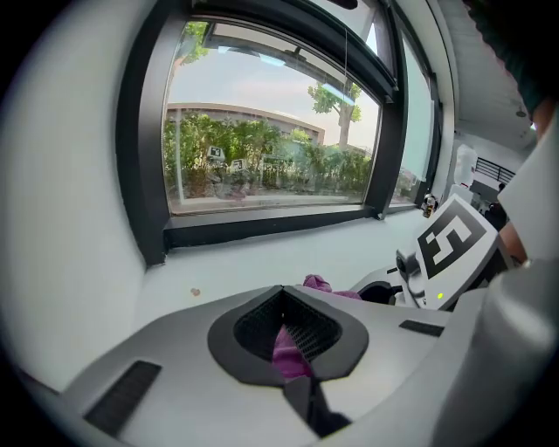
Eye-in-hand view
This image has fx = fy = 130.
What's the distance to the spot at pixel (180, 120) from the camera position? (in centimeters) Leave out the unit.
23.1
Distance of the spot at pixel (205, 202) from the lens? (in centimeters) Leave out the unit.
34.6
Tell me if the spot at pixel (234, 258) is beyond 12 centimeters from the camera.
yes
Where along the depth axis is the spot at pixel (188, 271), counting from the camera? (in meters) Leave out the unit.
0.213
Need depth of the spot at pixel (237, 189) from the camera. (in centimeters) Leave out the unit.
37.8
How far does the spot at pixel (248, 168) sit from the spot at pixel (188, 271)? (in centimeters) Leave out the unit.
30.9
